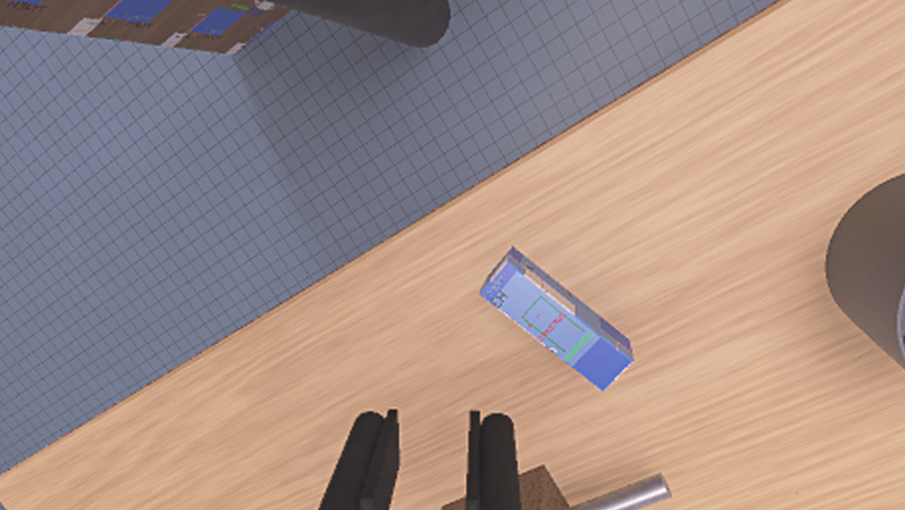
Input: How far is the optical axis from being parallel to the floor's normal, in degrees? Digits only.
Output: 18
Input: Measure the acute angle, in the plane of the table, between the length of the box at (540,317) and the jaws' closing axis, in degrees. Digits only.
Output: 37
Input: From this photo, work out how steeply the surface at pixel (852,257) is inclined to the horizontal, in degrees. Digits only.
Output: 88
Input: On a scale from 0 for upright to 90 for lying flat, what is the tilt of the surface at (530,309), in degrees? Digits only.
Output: 90
